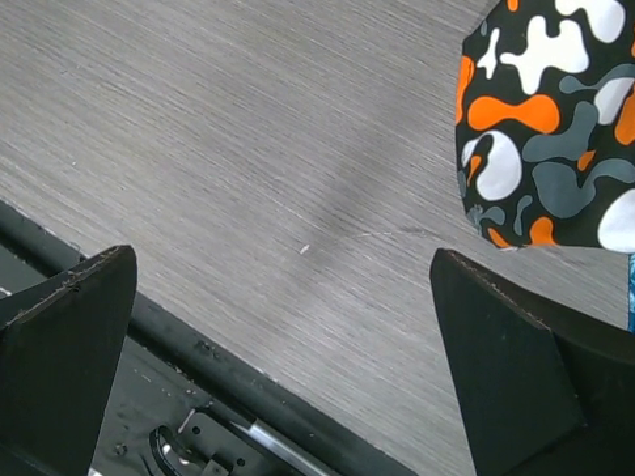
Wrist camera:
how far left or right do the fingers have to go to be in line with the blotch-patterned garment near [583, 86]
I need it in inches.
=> 7.1 right
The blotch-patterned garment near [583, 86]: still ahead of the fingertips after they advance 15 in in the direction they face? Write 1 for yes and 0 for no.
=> 0
